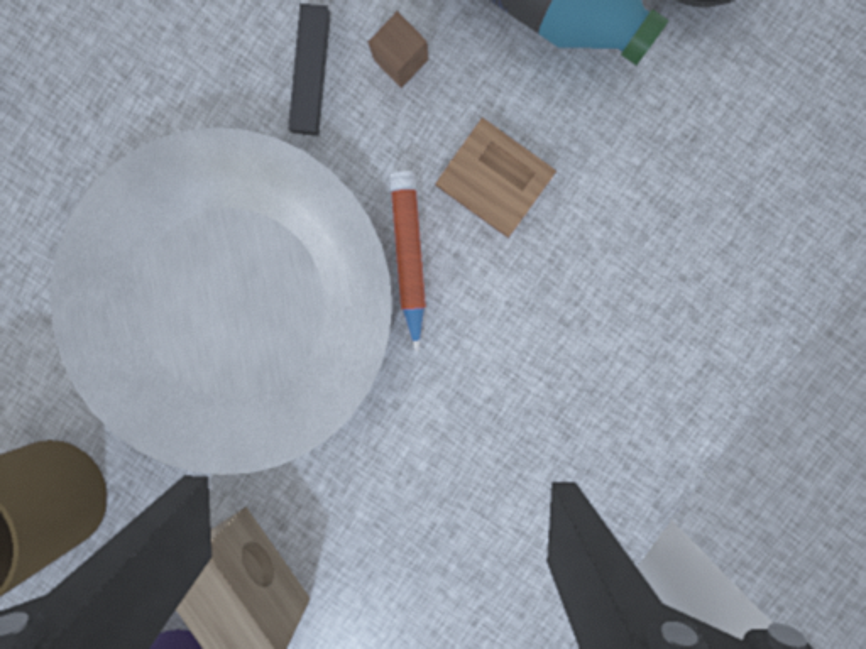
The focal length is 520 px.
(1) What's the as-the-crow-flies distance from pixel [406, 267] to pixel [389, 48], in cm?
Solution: 14.5
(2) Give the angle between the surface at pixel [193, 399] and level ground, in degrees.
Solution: 18
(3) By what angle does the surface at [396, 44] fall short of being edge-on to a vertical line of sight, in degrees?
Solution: 90
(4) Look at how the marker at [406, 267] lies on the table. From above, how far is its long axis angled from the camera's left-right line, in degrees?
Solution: 85
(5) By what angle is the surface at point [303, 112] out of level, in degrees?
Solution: 0
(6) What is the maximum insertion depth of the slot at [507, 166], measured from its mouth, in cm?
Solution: 0.6
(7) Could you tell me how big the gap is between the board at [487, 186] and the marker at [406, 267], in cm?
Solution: 1.3
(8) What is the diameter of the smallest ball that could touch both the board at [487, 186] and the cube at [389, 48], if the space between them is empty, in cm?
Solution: 5.7
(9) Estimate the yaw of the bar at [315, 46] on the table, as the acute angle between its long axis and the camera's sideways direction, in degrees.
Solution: 84
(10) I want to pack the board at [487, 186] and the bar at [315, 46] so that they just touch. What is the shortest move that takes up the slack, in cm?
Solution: 9.2
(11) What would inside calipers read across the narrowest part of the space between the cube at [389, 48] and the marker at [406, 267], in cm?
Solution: 6.2
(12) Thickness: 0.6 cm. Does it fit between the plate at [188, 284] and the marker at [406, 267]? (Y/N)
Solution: Y.
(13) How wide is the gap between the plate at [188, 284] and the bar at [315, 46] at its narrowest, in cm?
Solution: 1.7
